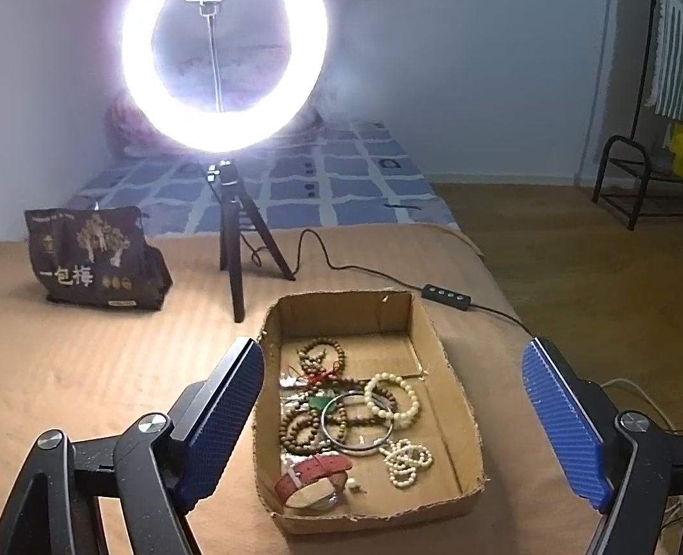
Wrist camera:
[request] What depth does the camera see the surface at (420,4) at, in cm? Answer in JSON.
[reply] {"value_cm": 137.5}
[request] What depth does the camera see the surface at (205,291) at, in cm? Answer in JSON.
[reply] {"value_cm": 57.0}
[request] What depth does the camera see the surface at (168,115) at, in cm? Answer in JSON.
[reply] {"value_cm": 43.1}
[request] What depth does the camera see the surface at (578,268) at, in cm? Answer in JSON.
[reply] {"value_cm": 122.0}
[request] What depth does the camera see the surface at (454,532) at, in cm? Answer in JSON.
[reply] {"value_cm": 27.7}
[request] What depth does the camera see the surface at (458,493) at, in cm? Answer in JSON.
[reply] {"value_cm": 30.1}
